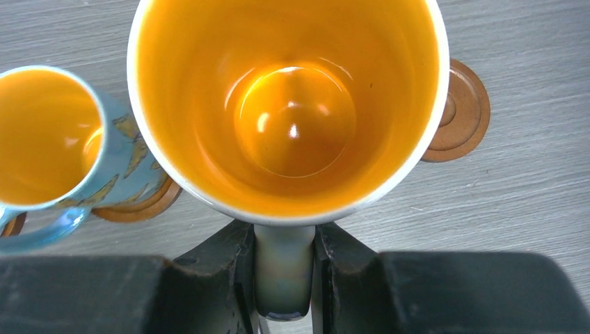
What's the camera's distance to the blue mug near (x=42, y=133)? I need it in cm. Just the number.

20.8

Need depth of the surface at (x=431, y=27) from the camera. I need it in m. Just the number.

0.082

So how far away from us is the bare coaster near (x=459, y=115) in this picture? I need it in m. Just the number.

0.304

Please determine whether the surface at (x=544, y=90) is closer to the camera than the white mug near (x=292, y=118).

no

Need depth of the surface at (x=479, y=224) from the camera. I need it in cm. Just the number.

30.3

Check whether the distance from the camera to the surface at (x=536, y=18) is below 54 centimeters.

yes

